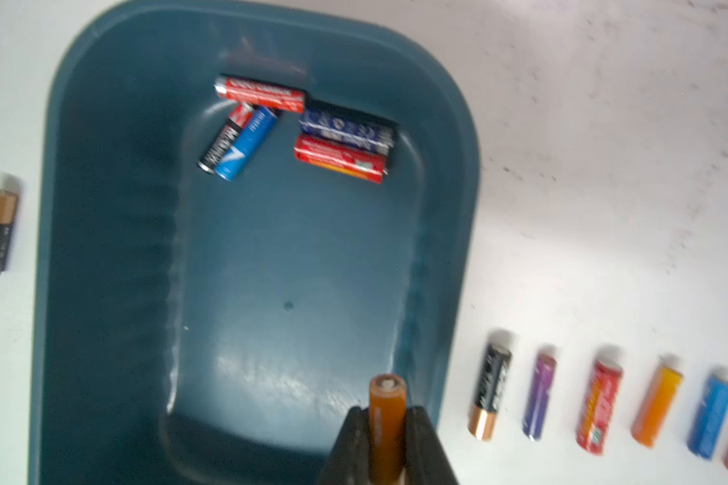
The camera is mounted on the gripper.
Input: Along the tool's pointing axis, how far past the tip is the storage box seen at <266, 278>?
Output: about 0.093 m
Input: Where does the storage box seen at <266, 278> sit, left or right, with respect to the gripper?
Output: left
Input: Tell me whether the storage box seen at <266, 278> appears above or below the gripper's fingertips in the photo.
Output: above
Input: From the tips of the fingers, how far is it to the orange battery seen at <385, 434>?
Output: about 0.012 m
